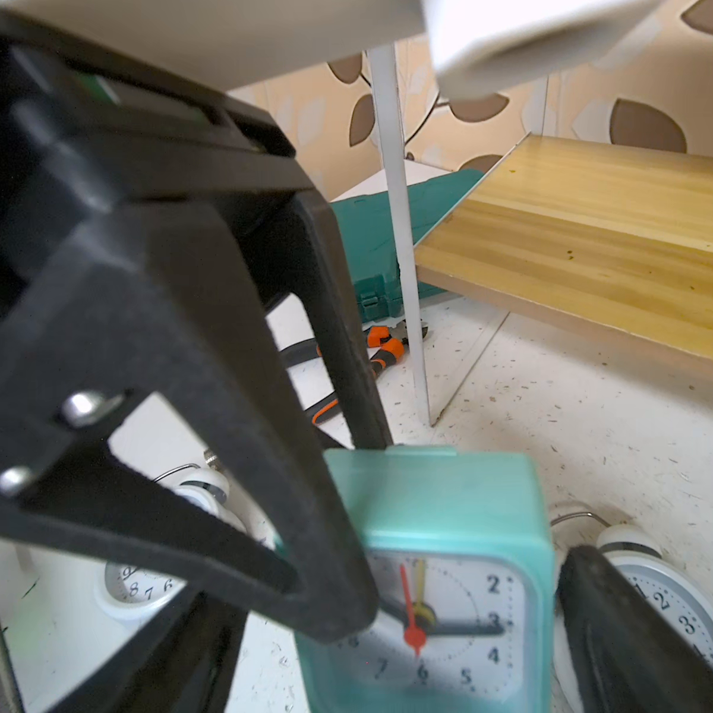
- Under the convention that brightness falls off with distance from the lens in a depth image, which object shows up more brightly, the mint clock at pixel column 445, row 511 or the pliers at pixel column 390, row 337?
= the mint clock
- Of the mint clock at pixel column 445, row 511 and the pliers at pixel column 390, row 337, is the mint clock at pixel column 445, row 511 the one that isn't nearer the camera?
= no
